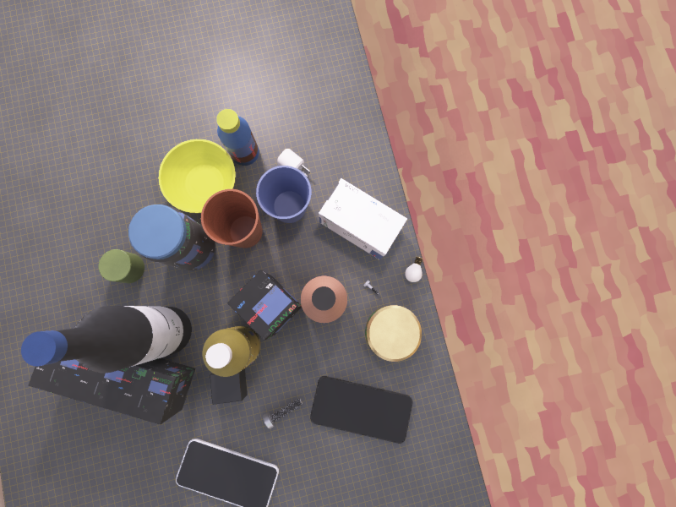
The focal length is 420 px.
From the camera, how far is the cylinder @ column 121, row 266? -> Roughly 63.3 centimetres.
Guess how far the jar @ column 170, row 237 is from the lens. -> That's 53.9 centimetres.
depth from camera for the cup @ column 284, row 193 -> The depth is 69.8 centimetres.
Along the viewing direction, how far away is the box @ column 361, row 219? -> Approximately 62.6 centimetres.
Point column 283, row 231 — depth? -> Point column 283, row 231 sits about 69.4 centimetres away.
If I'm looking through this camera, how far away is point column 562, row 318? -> 160.6 centimetres.
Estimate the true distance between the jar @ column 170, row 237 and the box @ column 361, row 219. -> I'd say 26.5 centimetres.
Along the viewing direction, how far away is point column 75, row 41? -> It's roughly 72.8 centimetres from the lens.
